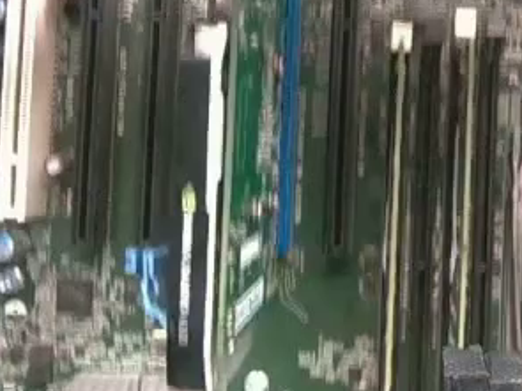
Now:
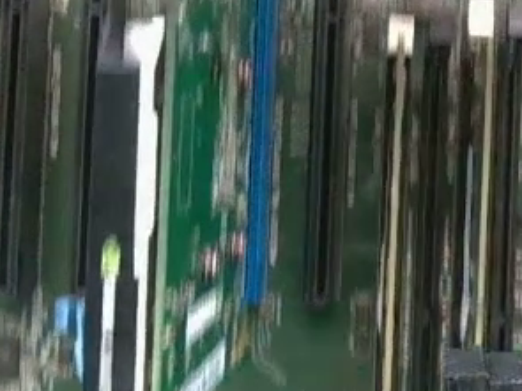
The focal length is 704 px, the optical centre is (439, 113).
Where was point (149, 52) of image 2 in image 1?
[216, 48]
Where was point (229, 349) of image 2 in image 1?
[265, 284]
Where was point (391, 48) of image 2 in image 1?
[394, 48]
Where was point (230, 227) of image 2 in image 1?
[268, 186]
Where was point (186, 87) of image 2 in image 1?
[243, 76]
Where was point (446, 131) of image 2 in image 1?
[438, 115]
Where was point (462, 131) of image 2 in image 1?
[451, 115]
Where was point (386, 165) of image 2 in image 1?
[390, 142]
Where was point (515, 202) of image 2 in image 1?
[494, 172]
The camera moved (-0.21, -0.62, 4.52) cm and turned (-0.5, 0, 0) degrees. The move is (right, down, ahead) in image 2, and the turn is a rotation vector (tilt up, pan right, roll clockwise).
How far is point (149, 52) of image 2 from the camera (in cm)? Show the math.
Same point in image 1: (216, 48)
Lens distortion: small
Corrected for the turn = (216, 48) rotated by (0.5, 0, 0) degrees = (216, 42)
Shift in x = 216 - 149 = 67 px
Pixels from centre = 216 - 439 = -223 px
Depth = (focal length × move right - pixels from centre × move ahead) / shift = (704 × (-0.21) - (-223) × 4.52) / 67 = (-147.84 - (-1007.96)) / 67 = 860.12 / 67 = 12.8 cm
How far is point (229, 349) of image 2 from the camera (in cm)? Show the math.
Same point in image 1: (265, 284)
Lens distortion: small
Corrected for the turn = (265, 284) rotated by (0.5, 0, 0) degrees = (265, 278)
Shift in y = 278 - 349 = -71 px
Pixels from centre = 278 - 113 = 165 px
Depth = (focal length × move down - pixels from centre × move ahead) / shift = (704 × (-0.62) - 165 × 4.52) / (-71) = (-436.48 - 745.8) / (-71) = -1182.28 / (-71) = 16.7 cm
